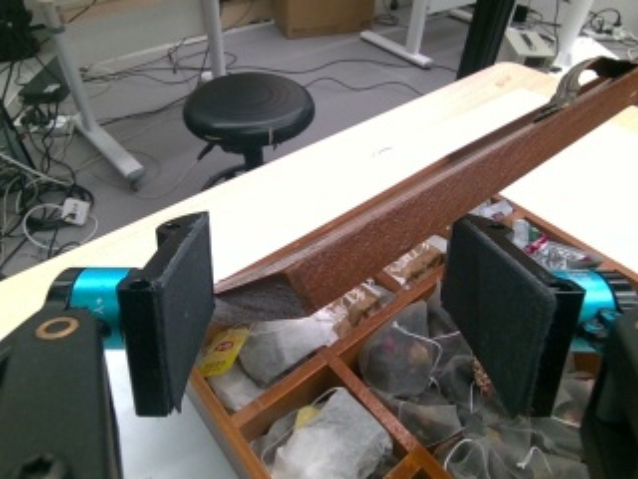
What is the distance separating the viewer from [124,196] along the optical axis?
1421mm

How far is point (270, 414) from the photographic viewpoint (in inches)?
8.45

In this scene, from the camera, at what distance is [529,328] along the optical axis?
81 mm

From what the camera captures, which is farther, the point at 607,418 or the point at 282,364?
the point at 282,364

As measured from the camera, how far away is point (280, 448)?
0.202 meters

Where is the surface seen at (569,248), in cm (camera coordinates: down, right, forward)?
(0.6, 16.9, 30.4)

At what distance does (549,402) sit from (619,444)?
13 mm

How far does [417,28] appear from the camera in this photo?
213.6cm

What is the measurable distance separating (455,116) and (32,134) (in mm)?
1702

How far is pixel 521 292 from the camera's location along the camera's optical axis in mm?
83

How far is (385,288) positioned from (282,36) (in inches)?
97.20

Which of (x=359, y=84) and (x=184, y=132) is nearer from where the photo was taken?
(x=184, y=132)

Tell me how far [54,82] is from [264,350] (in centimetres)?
213.6

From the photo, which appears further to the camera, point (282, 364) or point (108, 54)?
point (108, 54)

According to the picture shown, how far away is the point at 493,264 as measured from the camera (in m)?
0.093

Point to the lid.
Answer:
[467, 158]

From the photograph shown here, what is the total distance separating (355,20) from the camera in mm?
2505

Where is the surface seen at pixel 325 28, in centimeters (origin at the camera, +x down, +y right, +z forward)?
(-119.8, 3.6, 246.5)
